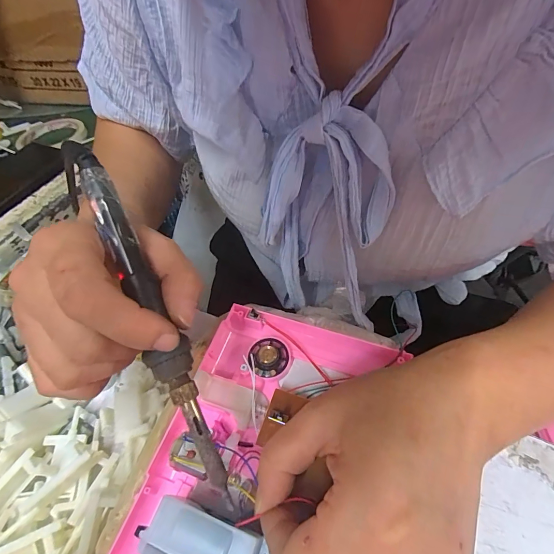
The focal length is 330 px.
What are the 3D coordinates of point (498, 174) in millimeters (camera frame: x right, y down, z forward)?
(122, -57, 182)

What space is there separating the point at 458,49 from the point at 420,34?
2.0 cm

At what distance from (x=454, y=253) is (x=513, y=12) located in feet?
0.434

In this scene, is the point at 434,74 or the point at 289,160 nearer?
the point at 434,74

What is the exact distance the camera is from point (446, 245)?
0.724ft

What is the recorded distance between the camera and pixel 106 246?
16.6cm

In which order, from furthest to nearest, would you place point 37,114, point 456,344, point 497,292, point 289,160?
point 37,114 > point 497,292 > point 289,160 > point 456,344

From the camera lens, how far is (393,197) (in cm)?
20.7

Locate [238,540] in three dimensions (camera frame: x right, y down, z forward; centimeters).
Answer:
(-1.7, 11.7, 14.7)

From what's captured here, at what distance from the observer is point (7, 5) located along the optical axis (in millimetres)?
462

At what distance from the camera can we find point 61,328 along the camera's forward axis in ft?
0.492

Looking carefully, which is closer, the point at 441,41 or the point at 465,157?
the point at 441,41

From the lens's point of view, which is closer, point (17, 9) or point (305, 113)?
point (305, 113)

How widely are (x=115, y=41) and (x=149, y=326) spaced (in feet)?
0.786

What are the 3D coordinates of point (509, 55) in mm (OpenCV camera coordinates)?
(104, -100, 149)

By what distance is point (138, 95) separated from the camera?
28.8cm

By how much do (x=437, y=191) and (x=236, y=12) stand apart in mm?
142

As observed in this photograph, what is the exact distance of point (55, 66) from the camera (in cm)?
53.5

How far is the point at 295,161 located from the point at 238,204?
7.9 centimetres

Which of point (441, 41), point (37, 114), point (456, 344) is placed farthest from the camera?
point (37, 114)

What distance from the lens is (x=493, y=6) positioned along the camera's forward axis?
5.39 inches

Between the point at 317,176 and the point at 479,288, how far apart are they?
0.256m

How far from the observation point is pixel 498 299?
368 mm
